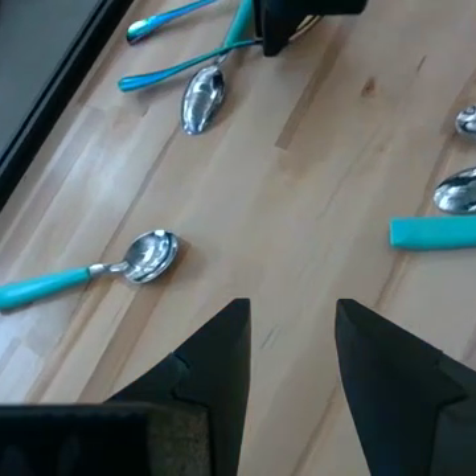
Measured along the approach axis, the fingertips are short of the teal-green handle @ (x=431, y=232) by 154 millimeters.
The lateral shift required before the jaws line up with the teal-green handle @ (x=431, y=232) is 99 millimeters to the right.
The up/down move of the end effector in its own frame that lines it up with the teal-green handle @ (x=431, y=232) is 29 millimeters down.
